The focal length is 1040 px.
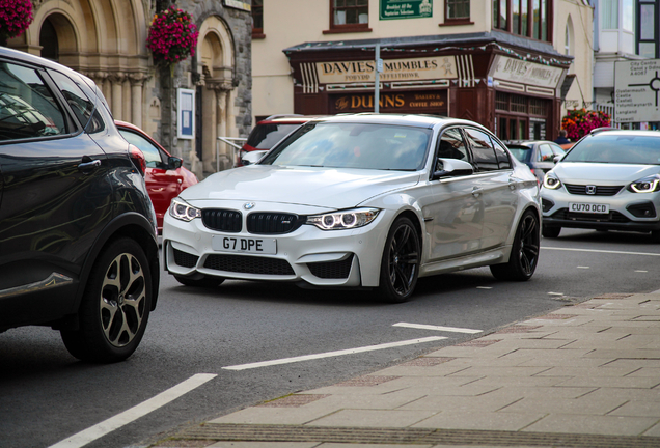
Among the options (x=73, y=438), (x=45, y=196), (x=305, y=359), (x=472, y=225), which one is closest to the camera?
(x=73, y=438)

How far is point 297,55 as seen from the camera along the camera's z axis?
4038 cm

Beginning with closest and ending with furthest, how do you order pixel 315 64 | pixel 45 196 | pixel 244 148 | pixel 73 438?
pixel 73 438 → pixel 45 196 → pixel 244 148 → pixel 315 64

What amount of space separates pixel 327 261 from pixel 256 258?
554 millimetres

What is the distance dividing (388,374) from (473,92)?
33.0 m

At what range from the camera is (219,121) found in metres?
28.7

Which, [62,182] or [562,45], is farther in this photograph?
[562,45]

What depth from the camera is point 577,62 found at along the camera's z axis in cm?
4703

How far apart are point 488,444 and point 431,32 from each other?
35286 mm

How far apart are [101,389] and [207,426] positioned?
1.03 m

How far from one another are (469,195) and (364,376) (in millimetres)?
4309

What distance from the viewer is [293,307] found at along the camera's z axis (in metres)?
8.01

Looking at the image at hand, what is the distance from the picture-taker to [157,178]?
12.7m

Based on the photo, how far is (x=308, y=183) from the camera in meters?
8.30

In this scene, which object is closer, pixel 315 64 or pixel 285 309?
pixel 285 309

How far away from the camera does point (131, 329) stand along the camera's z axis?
5.80 metres

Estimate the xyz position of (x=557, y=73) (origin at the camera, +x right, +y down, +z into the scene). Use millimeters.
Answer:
(9410, -6238, 43062)

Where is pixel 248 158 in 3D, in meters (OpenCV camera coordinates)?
(-0.80, -0.64, 10.18)

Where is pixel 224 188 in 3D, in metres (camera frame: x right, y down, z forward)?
(-0.85, -0.29, 8.45)

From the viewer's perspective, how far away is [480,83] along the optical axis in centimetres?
3728

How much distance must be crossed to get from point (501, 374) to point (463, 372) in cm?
20

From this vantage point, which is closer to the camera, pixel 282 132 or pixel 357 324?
pixel 357 324

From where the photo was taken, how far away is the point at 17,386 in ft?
16.7
